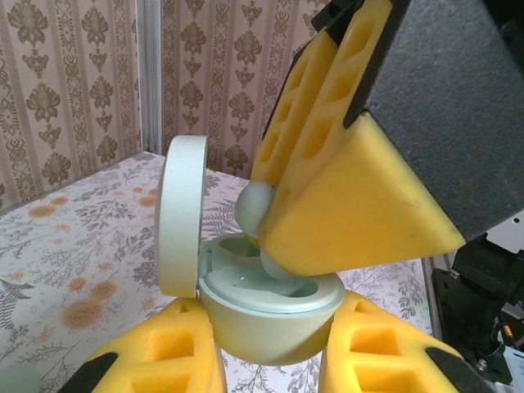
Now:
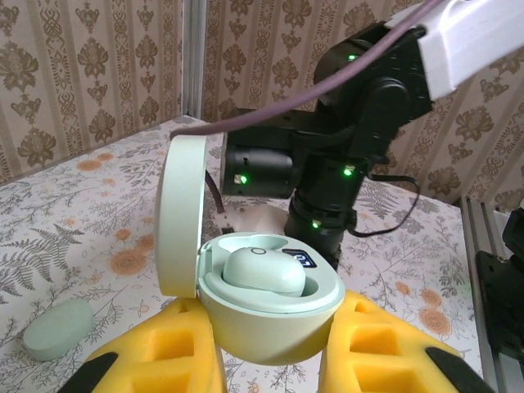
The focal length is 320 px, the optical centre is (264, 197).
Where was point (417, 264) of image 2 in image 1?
[377, 288]
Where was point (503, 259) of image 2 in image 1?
[456, 275]
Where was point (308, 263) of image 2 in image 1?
moved
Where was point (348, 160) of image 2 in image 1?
moved
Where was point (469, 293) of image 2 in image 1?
[427, 312]
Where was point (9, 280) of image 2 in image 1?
out of view
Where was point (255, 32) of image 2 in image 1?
[209, 69]
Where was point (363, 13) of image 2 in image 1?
hidden
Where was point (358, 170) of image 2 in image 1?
moved
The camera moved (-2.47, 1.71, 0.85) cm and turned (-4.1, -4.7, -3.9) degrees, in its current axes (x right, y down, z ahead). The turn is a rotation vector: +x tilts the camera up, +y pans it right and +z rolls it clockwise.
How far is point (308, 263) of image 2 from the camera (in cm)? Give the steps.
Same point in image 1: it moved, so can't triangulate
Estimated depth ≈ 10.0 cm
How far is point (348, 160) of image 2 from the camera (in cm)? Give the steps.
Same point in image 1: it moved, so can't triangulate
Estimated depth ≈ 25.3 cm
